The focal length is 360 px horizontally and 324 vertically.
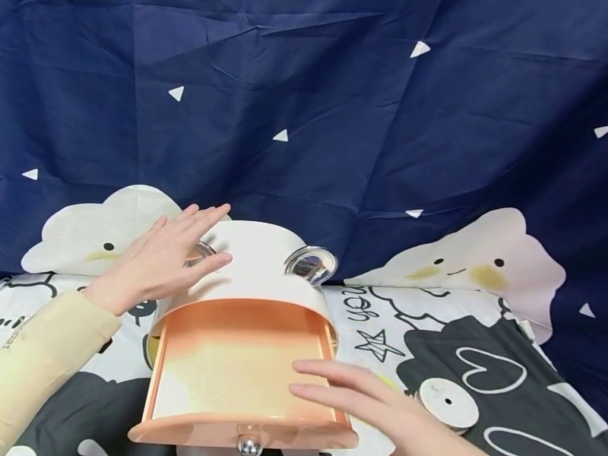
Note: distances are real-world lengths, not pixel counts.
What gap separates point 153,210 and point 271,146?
0.754ft

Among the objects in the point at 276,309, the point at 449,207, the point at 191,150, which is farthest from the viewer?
the point at 449,207

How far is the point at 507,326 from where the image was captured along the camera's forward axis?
76.7 centimetres

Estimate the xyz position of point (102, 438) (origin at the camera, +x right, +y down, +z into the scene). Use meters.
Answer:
(-0.268, 0.315, 0.445)

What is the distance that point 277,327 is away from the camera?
44.3cm

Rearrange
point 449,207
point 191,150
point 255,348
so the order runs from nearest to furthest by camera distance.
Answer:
1. point 255,348
2. point 191,150
3. point 449,207

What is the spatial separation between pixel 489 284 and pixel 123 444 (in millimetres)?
754

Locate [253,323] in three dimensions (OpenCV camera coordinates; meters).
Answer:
(-0.063, 0.130, 0.439)

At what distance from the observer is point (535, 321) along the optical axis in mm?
731

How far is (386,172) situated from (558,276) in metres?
0.368

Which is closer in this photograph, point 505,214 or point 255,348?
point 255,348

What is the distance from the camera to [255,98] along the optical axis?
0.513m

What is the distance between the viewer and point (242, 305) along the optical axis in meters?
0.453

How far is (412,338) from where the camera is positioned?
70.5cm

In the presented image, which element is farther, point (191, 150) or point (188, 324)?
point (191, 150)

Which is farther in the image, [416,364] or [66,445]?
[416,364]

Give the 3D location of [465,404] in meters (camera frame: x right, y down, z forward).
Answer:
(0.232, 0.288, 0.580)

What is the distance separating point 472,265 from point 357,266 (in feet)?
0.877

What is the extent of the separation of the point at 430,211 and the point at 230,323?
39.3 cm

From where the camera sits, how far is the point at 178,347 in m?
0.394

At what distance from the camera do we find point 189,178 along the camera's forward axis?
1.845 feet

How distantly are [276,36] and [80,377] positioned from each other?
24.45 inches

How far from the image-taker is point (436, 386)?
1.958ft
